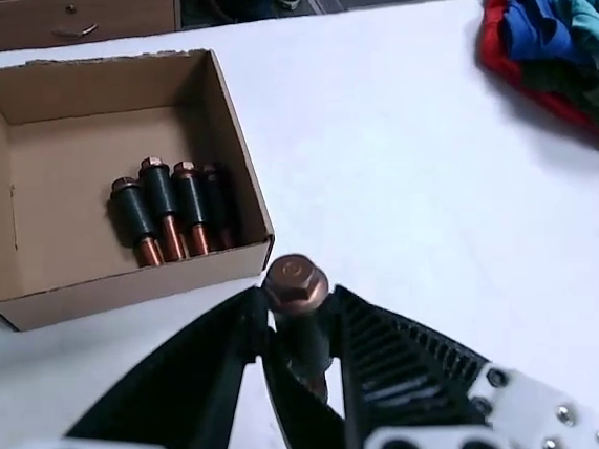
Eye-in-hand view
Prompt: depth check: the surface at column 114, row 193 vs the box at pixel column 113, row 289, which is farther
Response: the surface at column 114, row 193

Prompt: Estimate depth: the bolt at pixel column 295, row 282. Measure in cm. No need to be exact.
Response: 12 cm

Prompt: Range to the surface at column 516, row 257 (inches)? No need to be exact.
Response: 14 in

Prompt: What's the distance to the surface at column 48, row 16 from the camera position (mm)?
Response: 1166 mm

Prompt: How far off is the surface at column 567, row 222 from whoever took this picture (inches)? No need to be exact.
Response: 15 in

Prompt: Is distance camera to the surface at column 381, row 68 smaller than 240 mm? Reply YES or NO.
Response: NO

